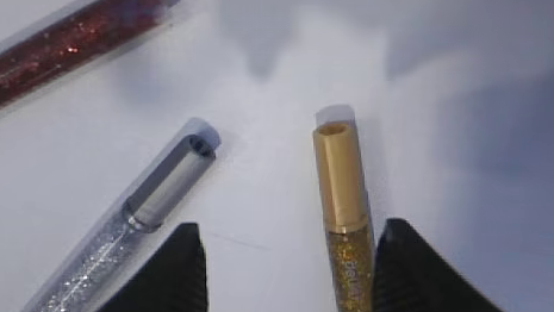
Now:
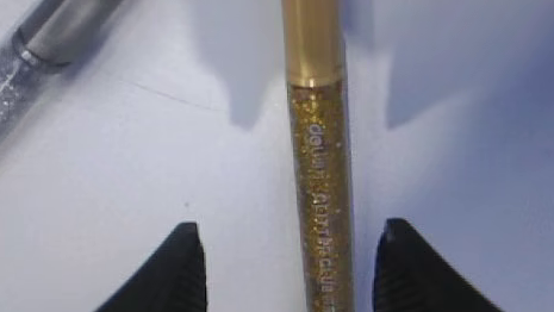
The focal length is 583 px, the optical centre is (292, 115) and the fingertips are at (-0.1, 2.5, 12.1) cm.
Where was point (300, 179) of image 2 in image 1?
[341, 304]
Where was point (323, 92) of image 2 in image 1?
[353, 236]
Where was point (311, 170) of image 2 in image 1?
[348, 297]
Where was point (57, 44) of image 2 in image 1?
[155, 212]
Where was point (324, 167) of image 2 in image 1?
[359, 294]
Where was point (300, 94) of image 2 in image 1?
[336, 238]
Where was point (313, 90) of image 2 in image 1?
[345, 235]
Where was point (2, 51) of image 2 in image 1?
[114, 219]
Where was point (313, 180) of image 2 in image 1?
[351, 304]
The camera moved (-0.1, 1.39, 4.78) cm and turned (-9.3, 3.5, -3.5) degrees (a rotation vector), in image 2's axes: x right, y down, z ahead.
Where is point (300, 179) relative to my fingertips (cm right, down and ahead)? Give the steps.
In image 1: (341, 304)
Lens distortion: small
Corrected for the turn = (341, 304) rotated by (9.3, -3.5, 3.5) degrees = (296, 205)
Shift in y = 205 − 179 = 26 px
Pixels from centre = 205 − 115 = 90 px
Depth = (focal length × move down − pixels from centre × move ahead) ÷ shift = (583 × 1.39 − 90 × 4.78) ÷ 26 = (810.37 − 430.2) ÷ 26 = 380.17 ÷ 26 = 14.6 cm
Right of the camera = (x − centre x) × depth ÷ focal length = (300 − 292) × 14.6 ÷ 583 = 0.2 cm
Down from the camera = (y − centre y) × depth ÷ focal length = (179 − 115) × 14.6 ÷ 583 = 1.6 cm
Offset = (right, down, depth) − fingertips = (0.2, 1.6, 14.6) − (-0.1, 2.5, 12.1) = (0.3, -0.9, 2.5) cm
Between the fingers? no
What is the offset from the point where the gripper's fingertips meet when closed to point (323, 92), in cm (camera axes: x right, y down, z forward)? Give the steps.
In image 1: (353, 236)
Lens distortion: small
Corrected for the turn = (353, 236) rotated by (9.3, -3.5, 3.5) degrees = (312, 142)
Shift in y = 142 − 92 = 50 px
Pixels from centre = 142 − 115 = 27 px
Depth = (focal length × move down − pixels from centre × move ahead) ÷ shift = (583 × 1.39 − 27 × 4.78) ÷ 50 = (810.37 − 129.06) ÷ 50 = 681.31 ÷ 50 = 13.6 cm
Right of the camera = (x − centre x) × depth ÷ focal length = (323 − 292) × 13.6 ÷ 583 = 0.7 cm
Down from the camera = (y − centre y) × depth ÷ focal length = (92 − 115) × 13.6 ÷ 583 = -0.5 cm
Offset = (right, down, depth) − fingertips = (0.7, -0.5, 13.6) − (-0.1, 2.5, 12.1) = (0.8, -3.0, 1.5) cm
Between the fingers? no
